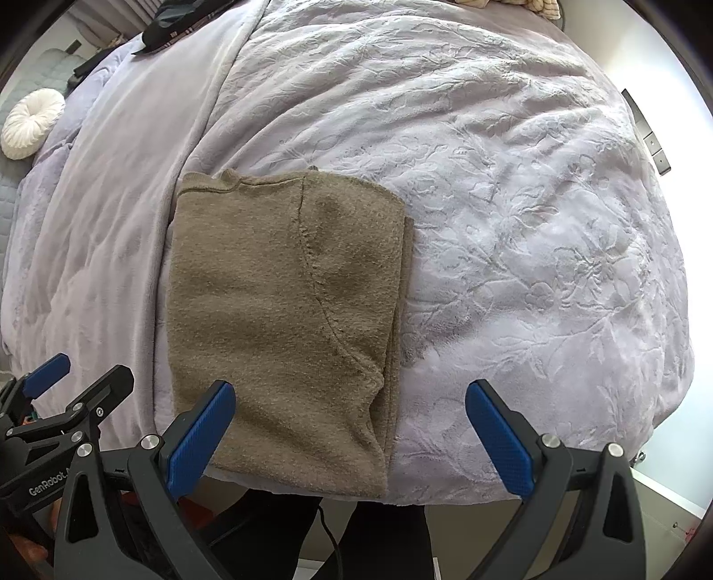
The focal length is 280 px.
> Does the spot at x=290, y=325 sit beyond the 40 cm mark from the camera? Yes or no?
no
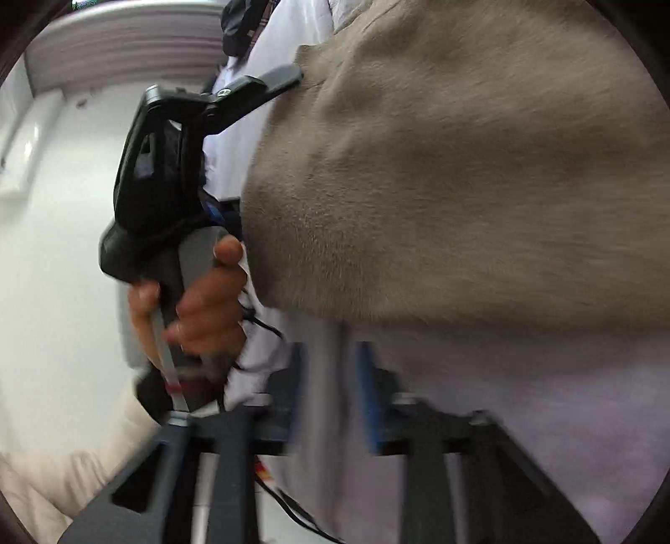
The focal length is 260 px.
> Does the spot at x=135, y=261 sit beyond the 8 cm mark from the camera? Yes or no?
yes
